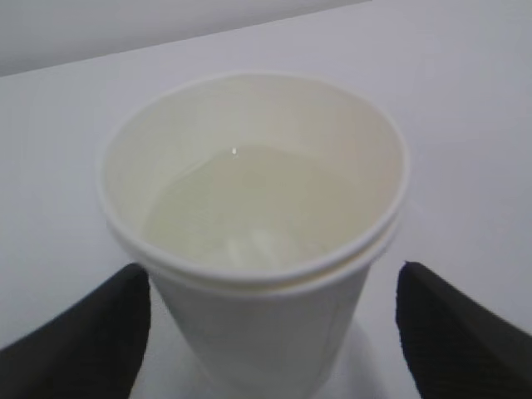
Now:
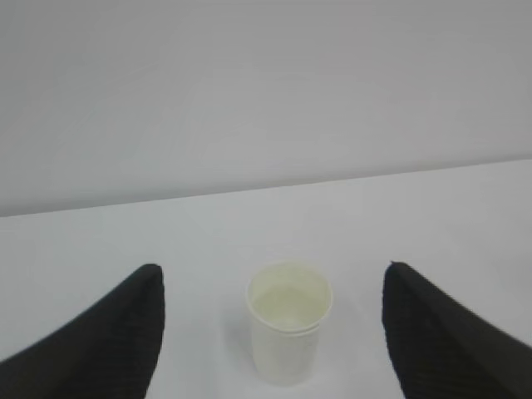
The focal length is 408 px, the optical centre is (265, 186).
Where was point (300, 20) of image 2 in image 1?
out of view
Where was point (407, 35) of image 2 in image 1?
out of view
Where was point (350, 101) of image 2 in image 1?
out of view
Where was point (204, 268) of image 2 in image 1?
[74, 177]
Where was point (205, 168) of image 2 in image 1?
[70, 14]
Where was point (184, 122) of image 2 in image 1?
out of view
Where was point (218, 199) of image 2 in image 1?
[104, 66]
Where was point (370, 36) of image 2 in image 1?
out of view
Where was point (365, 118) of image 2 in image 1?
out of view
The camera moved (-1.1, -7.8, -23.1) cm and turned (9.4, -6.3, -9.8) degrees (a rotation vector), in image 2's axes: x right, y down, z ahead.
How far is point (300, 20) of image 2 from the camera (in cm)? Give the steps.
In image 1: out of view, so can't triangulate
Estimated depth ≈ 50.3 cm
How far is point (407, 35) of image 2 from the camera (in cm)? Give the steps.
In image 1: out of view, so can't triangulate
Estimated depth ≈ 54.6 cm
